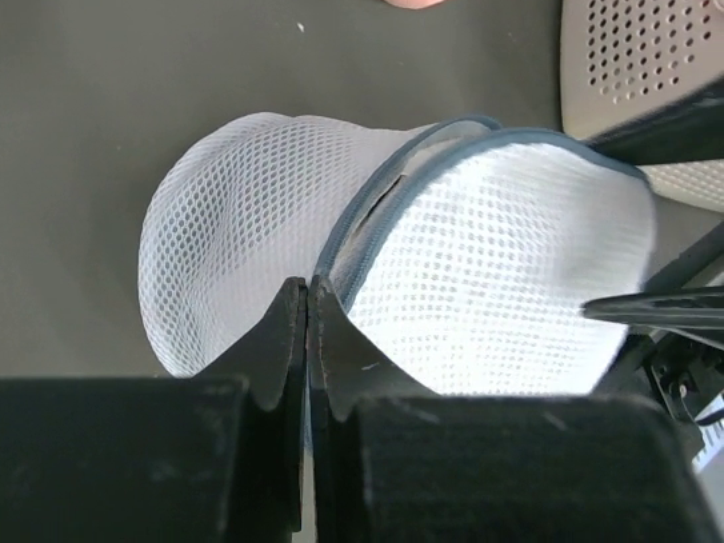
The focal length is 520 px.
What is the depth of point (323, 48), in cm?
35.3
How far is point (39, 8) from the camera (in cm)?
28.9
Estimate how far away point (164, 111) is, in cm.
31.1
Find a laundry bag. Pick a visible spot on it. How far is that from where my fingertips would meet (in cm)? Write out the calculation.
Where the fingertips would meet: pixel (307, 290), depth ≈ 14.9 cm
Laundry bag: pixel (462, 236), depth ≈ 16.9 cm
Forward = object depth - fingertip depth = 16.9 - 14.9 = 2.0 cm
Right of the fingertips ≈ 5.0 cm
Down from the fingertips ≈ -1.5 cm
Total distance = √(forward² + right² + down²) = √(2.0² + 5.0² + (-1.5)²) = 5.6 cm
